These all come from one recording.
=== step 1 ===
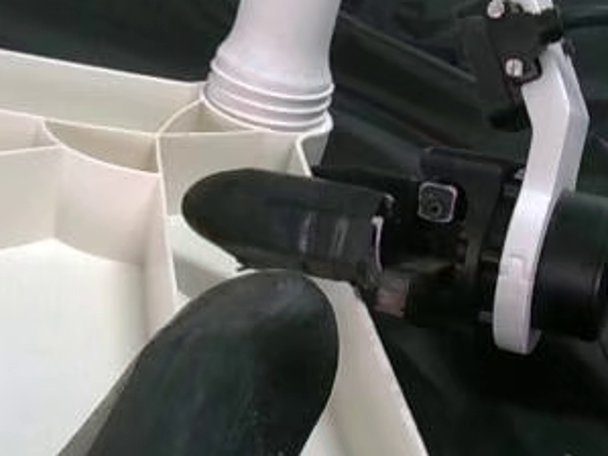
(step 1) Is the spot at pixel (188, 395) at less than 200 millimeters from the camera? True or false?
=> true
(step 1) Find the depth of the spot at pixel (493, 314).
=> 251 millimeters
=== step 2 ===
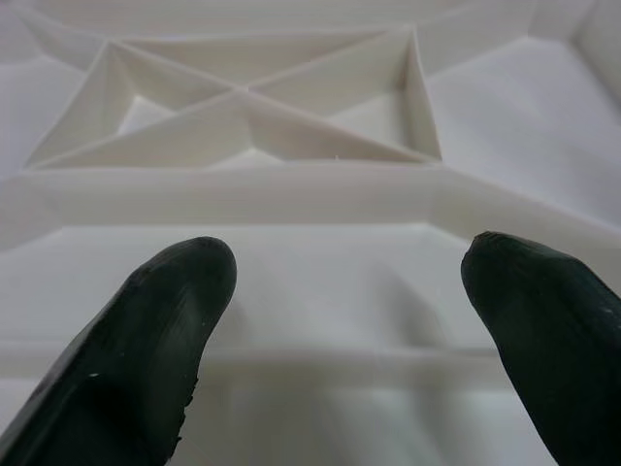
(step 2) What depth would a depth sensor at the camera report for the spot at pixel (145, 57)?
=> 190 millimeters
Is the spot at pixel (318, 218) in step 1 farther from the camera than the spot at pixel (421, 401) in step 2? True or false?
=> true
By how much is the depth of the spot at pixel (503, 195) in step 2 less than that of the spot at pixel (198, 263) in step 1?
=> 148 millimeters
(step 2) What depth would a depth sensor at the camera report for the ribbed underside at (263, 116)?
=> 170 millimeters
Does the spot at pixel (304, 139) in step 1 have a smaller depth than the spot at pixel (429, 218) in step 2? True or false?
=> false
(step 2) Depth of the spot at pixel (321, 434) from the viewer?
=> 111 millimeters
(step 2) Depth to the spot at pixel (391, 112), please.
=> 191 millimeters
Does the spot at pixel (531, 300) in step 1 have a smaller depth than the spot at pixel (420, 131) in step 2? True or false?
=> false
